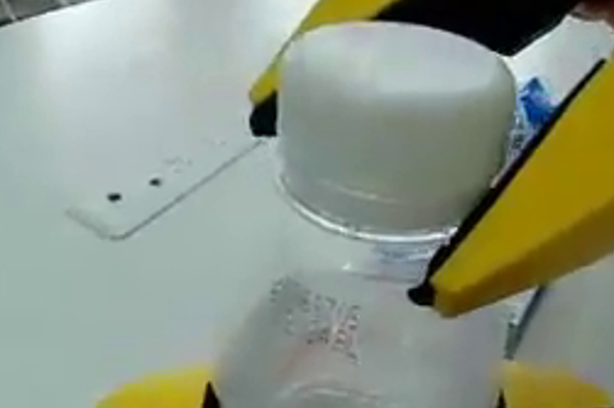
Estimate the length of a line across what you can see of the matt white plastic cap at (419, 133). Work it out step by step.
Physical span ≈ 3.2 cm
Endpoints: (279, 113), (507, 146)
Span in pixels = √((507 − 279)² + (146 − 113)²) = 230 px
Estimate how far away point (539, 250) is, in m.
0.067
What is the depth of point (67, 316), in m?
0.229
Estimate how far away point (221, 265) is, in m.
0.286
